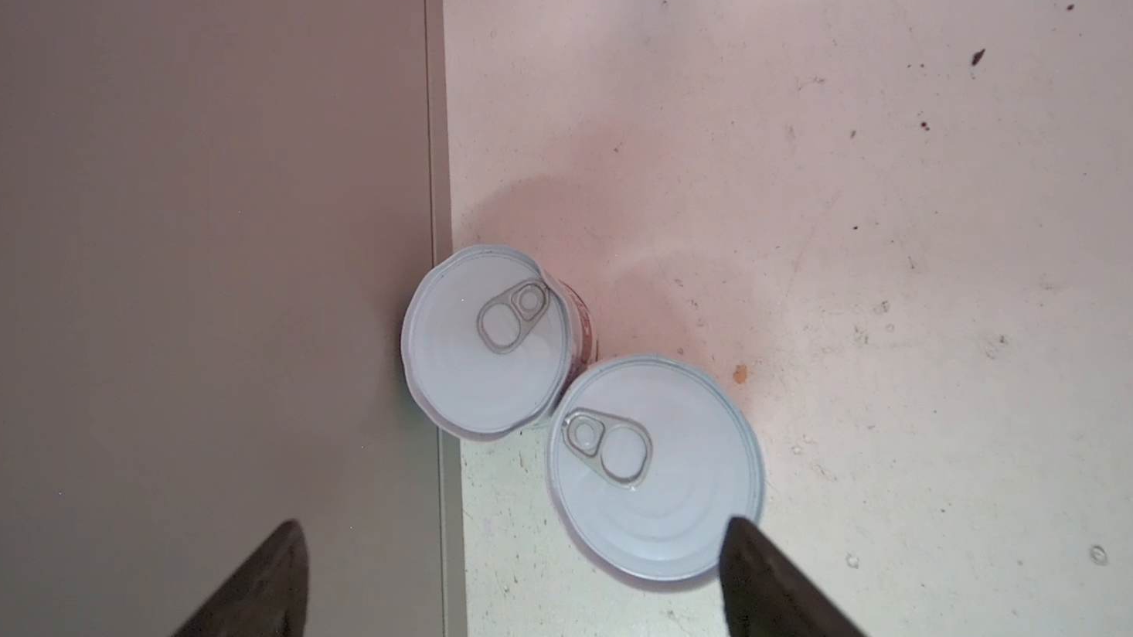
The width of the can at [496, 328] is 7.6 cm.
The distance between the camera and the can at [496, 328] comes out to 21.5 cm.
